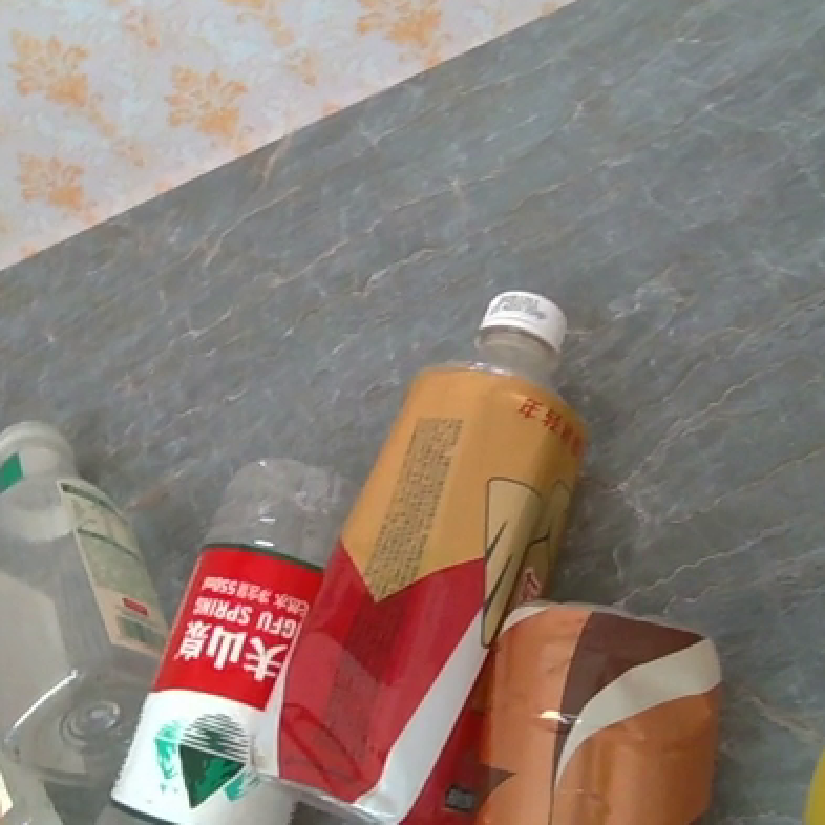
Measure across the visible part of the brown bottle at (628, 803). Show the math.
Real span ≈ 5.3 cm
Endpoints: (486, 786), (705, 813)
Span in pixels = sqrt((705 - 486)^2 + (813 - 786)^2) = 221 px
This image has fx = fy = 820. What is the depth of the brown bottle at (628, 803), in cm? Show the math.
Depth = focal length * real span / span in pixels = 820 * 5.3 / 221 = 19.7 cm
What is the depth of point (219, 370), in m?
0.438
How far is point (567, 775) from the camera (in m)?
0.192
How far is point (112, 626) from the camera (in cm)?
30.4
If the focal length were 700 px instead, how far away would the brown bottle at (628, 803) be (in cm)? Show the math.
Depth = focal length * real span / span in pixels = 700 * 5.3 / 221 = 16.8 cm
